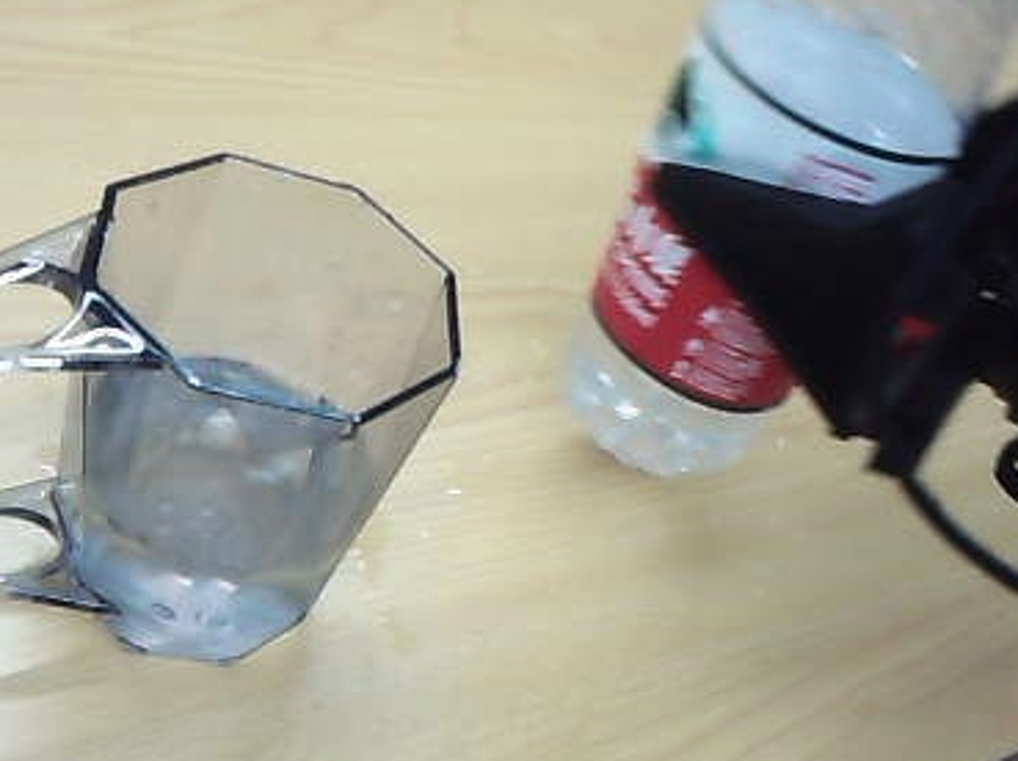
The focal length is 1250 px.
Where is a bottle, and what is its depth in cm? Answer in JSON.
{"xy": [853, 28], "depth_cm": 29.6}
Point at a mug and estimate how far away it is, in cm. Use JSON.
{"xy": [252, 351], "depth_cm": 31.6}
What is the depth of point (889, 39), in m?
0.296
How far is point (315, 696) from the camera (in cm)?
32.8
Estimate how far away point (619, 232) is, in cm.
36.8
